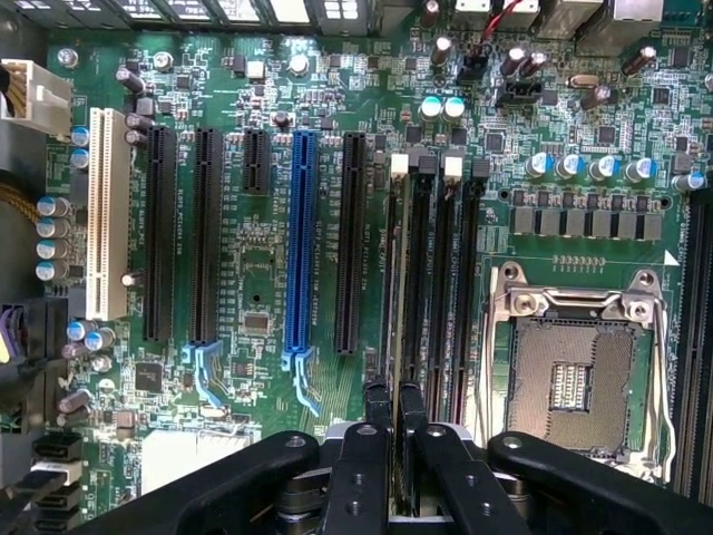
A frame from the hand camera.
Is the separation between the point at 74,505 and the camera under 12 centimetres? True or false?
False.
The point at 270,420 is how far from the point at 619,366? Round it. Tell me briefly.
Roughly 15 centimetres in a straight line.
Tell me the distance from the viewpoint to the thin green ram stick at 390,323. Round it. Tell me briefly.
19 centimetres.
